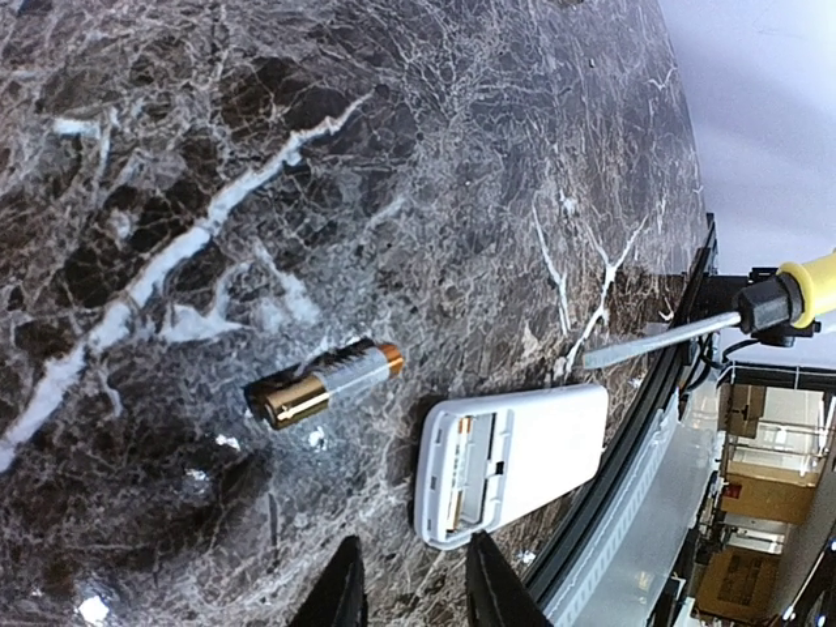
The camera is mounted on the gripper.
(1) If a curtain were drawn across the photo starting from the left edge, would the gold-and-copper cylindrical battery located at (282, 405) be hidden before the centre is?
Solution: Yes.
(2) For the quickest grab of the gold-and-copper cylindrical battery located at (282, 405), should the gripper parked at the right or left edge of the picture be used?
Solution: Left.
